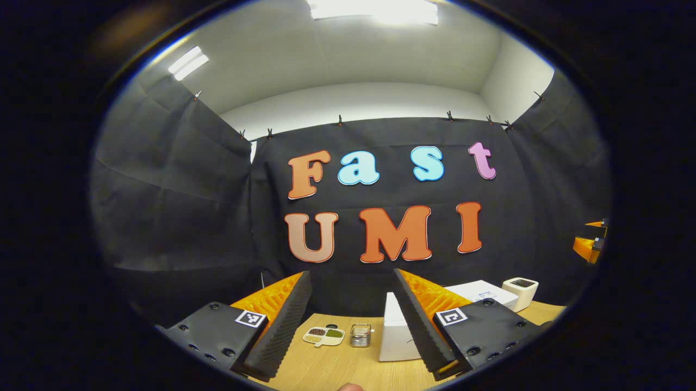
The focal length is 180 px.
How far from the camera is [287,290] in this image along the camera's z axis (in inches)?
4.36

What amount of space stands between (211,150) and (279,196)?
54.3 cm

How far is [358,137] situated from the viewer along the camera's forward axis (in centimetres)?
105.6

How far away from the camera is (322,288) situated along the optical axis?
0.847 metres

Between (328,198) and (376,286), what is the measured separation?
600 mm

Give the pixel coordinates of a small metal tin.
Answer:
(360, 335)

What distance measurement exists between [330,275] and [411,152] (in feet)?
2.981

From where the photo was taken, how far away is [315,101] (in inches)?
70.25

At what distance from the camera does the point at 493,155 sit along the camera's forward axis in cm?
80.9

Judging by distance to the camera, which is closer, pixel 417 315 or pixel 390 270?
pixel 417 315

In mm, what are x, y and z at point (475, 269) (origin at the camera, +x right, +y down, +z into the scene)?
(687, 426, 672)

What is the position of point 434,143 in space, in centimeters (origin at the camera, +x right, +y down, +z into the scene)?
(53.6, -38.6, 92.1)

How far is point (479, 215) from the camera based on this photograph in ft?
2.447

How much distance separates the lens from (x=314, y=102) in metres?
1.785

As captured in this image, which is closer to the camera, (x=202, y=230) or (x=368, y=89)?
(x=202, y=230)

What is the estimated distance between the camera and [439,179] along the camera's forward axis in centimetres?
84.4

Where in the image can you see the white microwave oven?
(396, 332)

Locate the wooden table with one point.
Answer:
(337,369)

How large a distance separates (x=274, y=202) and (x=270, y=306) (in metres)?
1.039

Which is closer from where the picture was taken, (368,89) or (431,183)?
(431,183)
